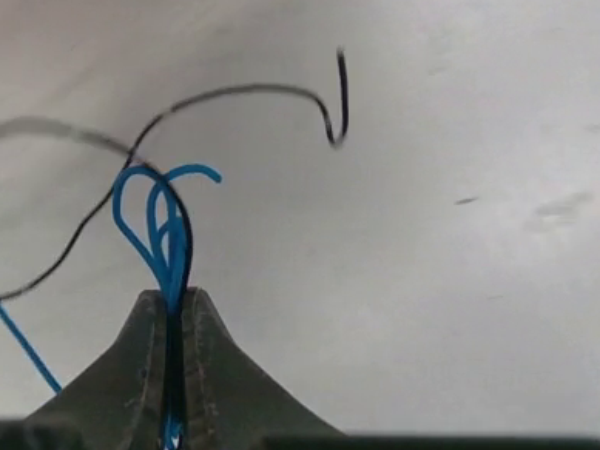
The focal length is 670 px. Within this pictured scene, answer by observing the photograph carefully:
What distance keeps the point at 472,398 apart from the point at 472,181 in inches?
2.81

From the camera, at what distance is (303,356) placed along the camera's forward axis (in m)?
0.220

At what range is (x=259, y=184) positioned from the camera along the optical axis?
203mm

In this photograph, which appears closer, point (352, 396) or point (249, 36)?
point (249, 36)

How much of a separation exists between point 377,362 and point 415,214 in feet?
0.165

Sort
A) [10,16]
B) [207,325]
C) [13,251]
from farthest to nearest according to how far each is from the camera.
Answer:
[13,251]
[10,16]
[207,325]

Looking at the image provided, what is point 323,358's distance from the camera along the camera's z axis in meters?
0.220

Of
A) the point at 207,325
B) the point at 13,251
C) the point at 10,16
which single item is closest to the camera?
the point at 207,325

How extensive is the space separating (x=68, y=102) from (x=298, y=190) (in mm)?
75

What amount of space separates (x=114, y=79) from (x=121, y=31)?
0.046 feet

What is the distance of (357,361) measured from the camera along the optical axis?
220mm

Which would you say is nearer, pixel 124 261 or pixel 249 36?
pixel 249 36

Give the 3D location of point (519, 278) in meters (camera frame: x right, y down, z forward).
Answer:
(0.062, 0.016, 0.211)

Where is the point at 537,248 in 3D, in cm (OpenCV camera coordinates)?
(6.7, 0.7, 20.8)

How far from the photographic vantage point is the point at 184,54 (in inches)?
7.53

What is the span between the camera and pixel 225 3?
18.7cm

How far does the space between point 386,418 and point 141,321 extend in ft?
0.433

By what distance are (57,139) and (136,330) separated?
110mm

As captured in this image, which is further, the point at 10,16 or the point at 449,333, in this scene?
the point at 449,333

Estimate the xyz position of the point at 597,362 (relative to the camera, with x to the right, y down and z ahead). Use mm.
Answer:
(87, 41, 219)

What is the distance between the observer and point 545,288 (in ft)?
0.696

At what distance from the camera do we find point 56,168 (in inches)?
7.94

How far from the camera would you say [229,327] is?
21.7 cm
